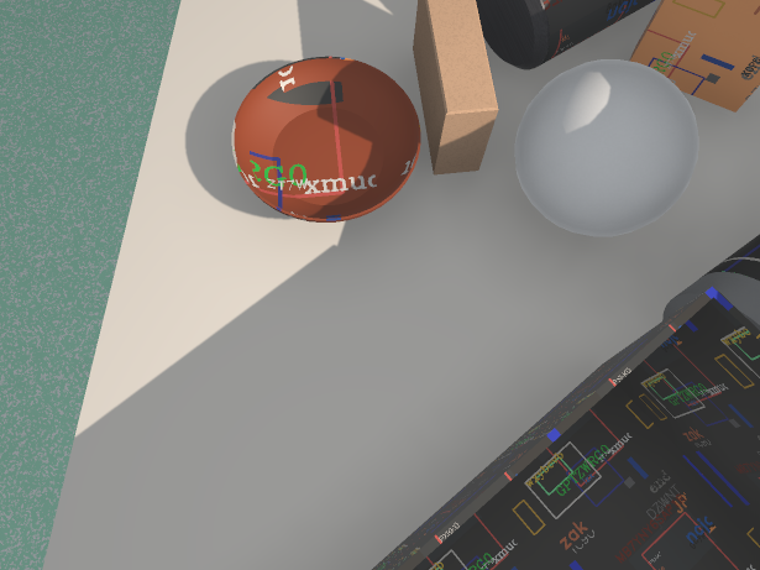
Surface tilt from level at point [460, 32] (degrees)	0
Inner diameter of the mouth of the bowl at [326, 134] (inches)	3.1
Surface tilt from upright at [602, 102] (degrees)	69
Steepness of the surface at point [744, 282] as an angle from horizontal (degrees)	43
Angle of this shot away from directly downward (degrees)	20
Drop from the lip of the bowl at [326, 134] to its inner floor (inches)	0.7
